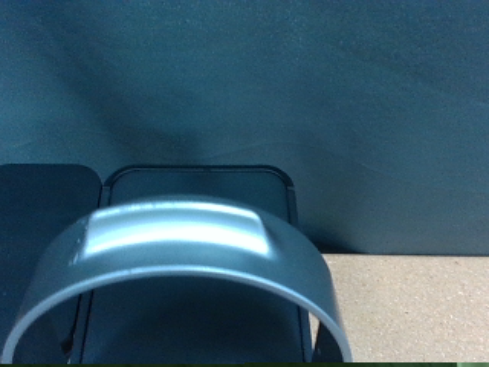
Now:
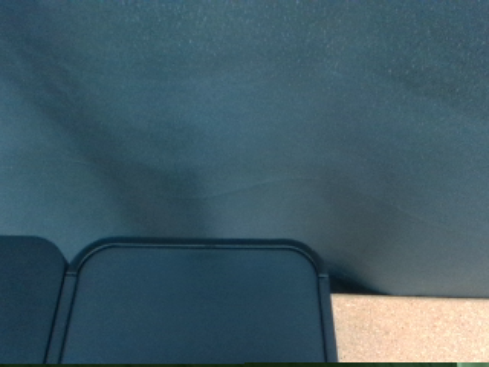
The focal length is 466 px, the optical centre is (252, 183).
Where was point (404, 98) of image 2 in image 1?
[354, 64]
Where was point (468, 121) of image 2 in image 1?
[404, 80]
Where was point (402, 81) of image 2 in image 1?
[351, 50]
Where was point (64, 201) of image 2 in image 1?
hidden
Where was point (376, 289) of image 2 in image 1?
[355, 249]
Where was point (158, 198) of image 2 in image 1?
[163, 161]
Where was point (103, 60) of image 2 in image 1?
[121, 37]
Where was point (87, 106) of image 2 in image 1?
[108, 78]
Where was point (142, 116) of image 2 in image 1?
[151, 85]
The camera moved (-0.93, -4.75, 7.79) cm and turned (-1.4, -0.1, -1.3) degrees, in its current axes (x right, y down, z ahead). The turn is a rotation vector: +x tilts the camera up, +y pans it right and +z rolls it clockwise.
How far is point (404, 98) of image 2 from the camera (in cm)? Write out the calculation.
In image 1: (354, 64)
Lens distortion: small
With the camera's turn undone = (354, 64) rotated by (1.4, 0.1, 1.3) degrees = (358, 54)
Disparity in x = 358 − 404 = -46 px
Pixels from centre = 358 − 252 = 106 px
Depth = (focal length × move right − pixels from centre × move ahead) / disparity = (466 × (-0.93) − 106 × 7.79) / (-46) = (-433.38 − 825.74) / (-46) = -1259.12 / (-46) = 27.4 cm
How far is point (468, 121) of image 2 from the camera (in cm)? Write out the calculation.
In image 1: (404, 80)
Lens distortion: small
With the camera's turn undone = (404, 80) rotated by (1.4, 0.1, 1.3) degrees = (408, 71)
Disparity in x = 408 − 468 = -60 px
Pixels from centre = 408 − 252 = 156 px
Depth = (focal length × move right − pixels from centre × move ahead) / disparity = (466 × (-0.93) − 156 × 7.79) / (-60) = (-433.38 − 1215.24) / (-60) = -1648.62 / (-60) = 27.5 cm
